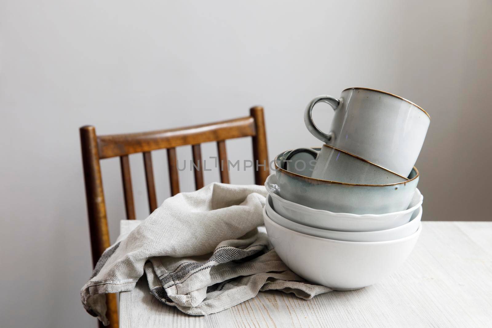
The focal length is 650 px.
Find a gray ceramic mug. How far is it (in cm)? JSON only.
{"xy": [374, 127], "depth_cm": 68.3}
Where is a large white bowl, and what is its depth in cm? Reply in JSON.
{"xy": [338, 257], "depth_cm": 68.3}
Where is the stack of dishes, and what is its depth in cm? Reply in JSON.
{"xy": [350, 192], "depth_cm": 66.5}
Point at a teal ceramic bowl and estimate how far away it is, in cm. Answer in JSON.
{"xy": [343, 192], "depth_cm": 66.6}
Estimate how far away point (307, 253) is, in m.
0.696
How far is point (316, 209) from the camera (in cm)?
68.1
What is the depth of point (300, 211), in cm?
69.0
